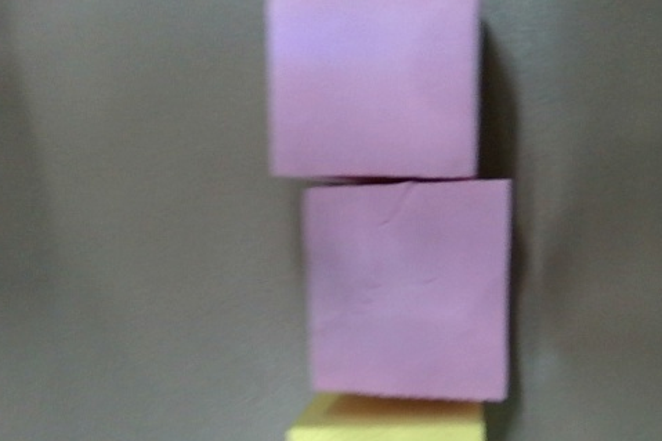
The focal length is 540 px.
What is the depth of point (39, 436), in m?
0.24
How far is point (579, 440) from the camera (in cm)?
21.8
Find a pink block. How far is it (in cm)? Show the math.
Location: (373, 35)
Endpoints: (268, 67), (477, 67)
Apparent size = 477 − 268 = 209 px
True size ≈ 5.9 cm
Distance from the camera = focal length × true size ÷ apparent size = 540 × 5.9 ÷ 209 = 15.2 cm
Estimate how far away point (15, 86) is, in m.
0.22
